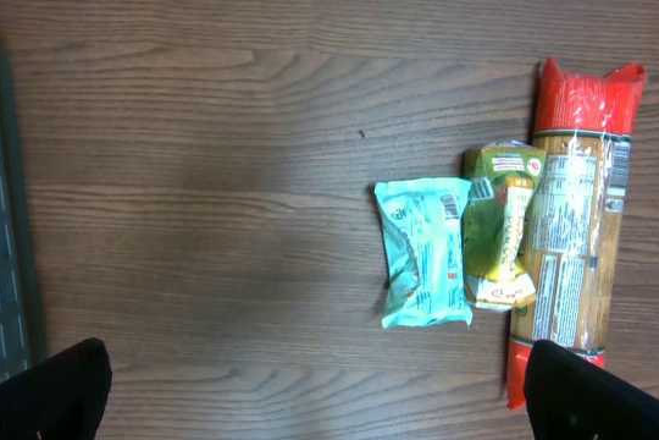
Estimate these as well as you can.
[INFO] the black striped barcode @ (620, 166) distance to camera: 325 mm
[INFO] end effector lateral offset to the black striped barcode @ (620, 166): right by 256 mm
